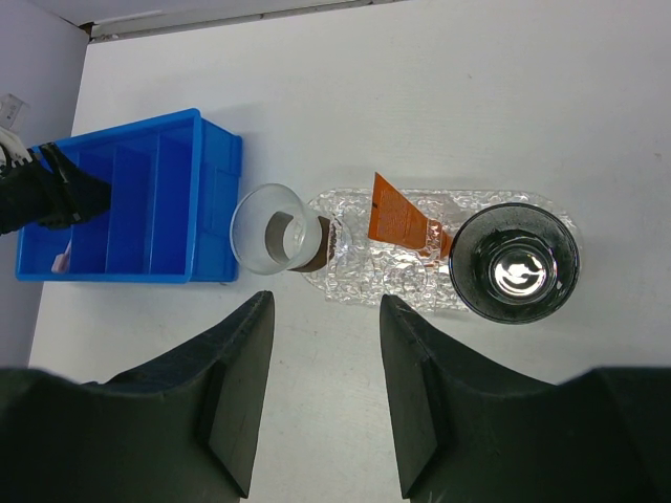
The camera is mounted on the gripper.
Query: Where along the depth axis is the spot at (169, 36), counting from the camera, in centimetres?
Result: The camera is 62.2 centimetres from the spot at (169, 36).
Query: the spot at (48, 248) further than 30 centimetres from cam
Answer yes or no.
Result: yes
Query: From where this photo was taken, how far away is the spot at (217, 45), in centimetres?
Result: 57.5 centimetres from the camera.
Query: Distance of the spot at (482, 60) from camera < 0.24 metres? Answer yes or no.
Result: no
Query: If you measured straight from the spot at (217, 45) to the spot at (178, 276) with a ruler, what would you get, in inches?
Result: My estimate is 13.4 inches.
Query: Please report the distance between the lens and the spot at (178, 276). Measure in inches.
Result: It's 17.5 inches away.
